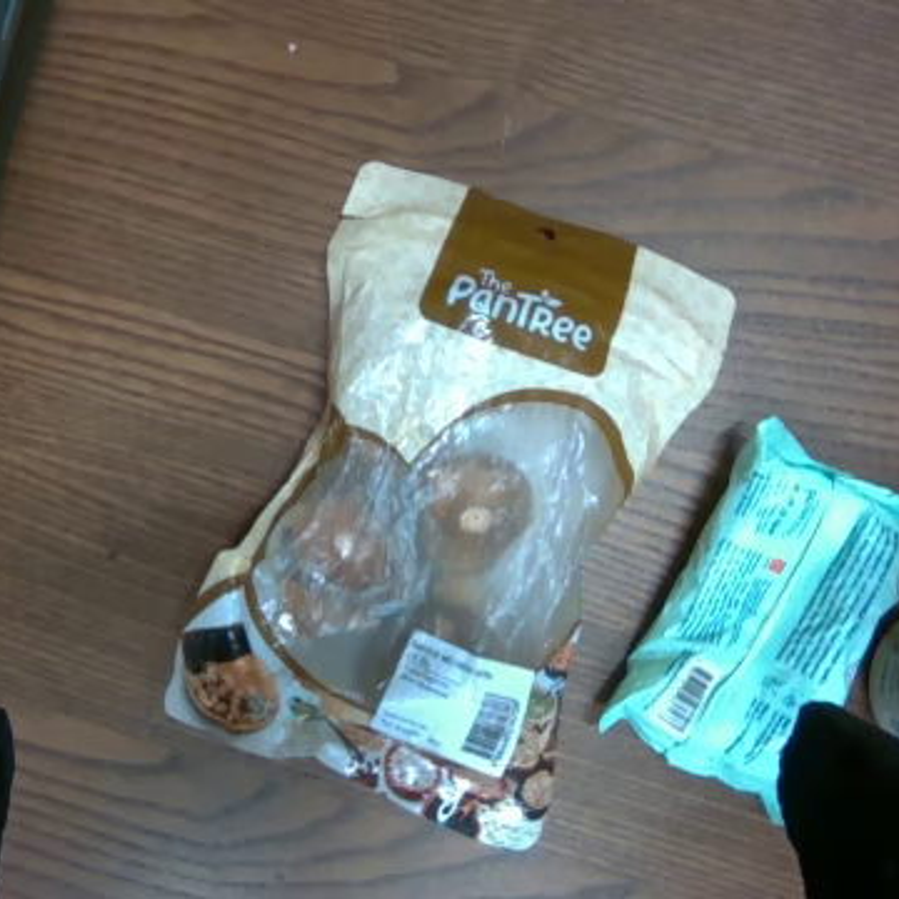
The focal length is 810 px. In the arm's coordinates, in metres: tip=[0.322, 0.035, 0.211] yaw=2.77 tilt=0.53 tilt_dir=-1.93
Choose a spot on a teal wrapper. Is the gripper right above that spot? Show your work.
Teal wrapper: at (820, 545)
Where the gripper would land: (386, 589)
Error right in the image ≈ 0.151 m
Error up in the image ≈ 0.016 m
Image right, in the arm's axes = (cos(yaw), sin(yaw)) = (cos(2.77), sin(2.77)) = (-0.932, 0.363)
Image up, in the arm's axes = (-sin(yaw), cos(yaw)) = (-0.363, -0.932)
Move = error right × image right + error up × image up = 0.151 × (-0.932, 0.363) + 0.016 × (-0.363, -0.932) = (-0.147, 0.040) m
Target = tip + move = (0.322, 0.035) + (-0.147, 0.040) = (0.175, 0.075) m
Distance to move = √((-0.147)² + 0.040²) = 0.152 m
Lined up (within 0.02 m)? 0.152 ≥ 0.02, so no
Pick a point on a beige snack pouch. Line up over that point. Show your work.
Beige snack pouch: at (375, 653)
Where the gripper would land: (386, 589)
Error right in the image ≈ -0.003 m
Error up in the image ≈ -0.022 m
Image right, in the arm's axes = (cos(yaw), sin(yaw)) = (cos(2.77), sin(2.77)) = (-0.932, 0.363)
Image up, in the arm's axes = (-sin(yaw), cos(yaw)) = (-0.363, -0.932)
Move = error right × image right + error up × image up = -0.003 × (-0.932, 0.363) + (-0.022) × (-0.363, -0.932) = (0.011, 0.019) m
Target = tip + move = (0.322, 0.035) + (0.011, 0.019) = (0.333, 0.054) m
Distance to move = √(0.011² + 0.019²) = 0.022 m
Lined up before moving (within 0.02 m)? 0.022 ≥ 0.02, so no
